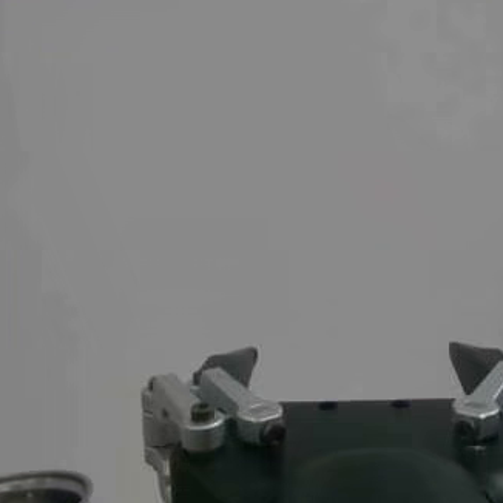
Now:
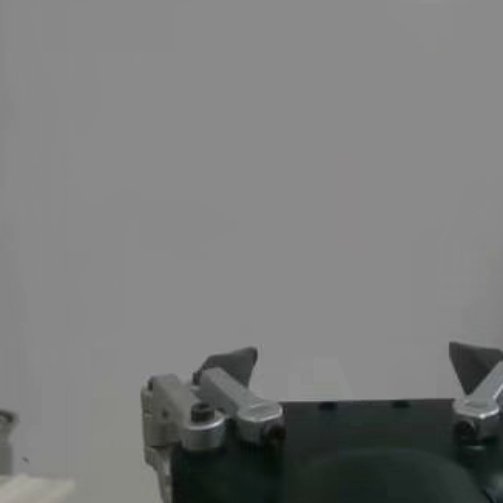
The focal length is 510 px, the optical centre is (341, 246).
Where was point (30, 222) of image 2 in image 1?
[73, 273]
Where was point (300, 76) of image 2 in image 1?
[319, 107]
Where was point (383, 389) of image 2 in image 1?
hidden
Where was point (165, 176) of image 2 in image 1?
[197, 217]
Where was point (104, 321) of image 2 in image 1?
[150, 362]
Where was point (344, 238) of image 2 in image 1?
[375, 263]
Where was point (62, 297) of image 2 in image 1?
[109, 342]
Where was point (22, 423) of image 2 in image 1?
[80, 466]
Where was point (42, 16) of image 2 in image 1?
[69, 73]
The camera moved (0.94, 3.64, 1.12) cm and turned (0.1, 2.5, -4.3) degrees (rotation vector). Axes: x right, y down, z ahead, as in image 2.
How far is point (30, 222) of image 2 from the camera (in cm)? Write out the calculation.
In image 1: (73, 273)
Lens distortion: small
Without the rotation = (73, 273) rotated by (-0.1, -2.5, 4.3) degrees = (43, 253)
Shift in y = 253 − 222 = 31 px
Pixels from centre = 253 − 246 = 7 px
Depth = (focal length × move down − pixels from centre × move ahead) / shift = (510 × 3.64 − 7 × 1.12) / 31 = (1856.4 − 7.84) / 31 = 1848.56 / 31 = 59.6 cm
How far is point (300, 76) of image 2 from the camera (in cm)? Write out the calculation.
In image 1: (319, 107)
Lens distortion: small
Without the rotation = (319, 107) rotated by (-0.1, -2.5, 4.3) degrees = (307, 106)
Shift in y = 106 − 76 = 30 px
Pixels from centre = 106 − 246 = -140 px
Depth = (focal length × move down − pixels from centre × move ahead) / shift = (510 × 3.64 − (-140) × 1.12) / 30 = (1856.4 − (-156.8)) / 30 = 2013.2 / 30 = 67.1 cm
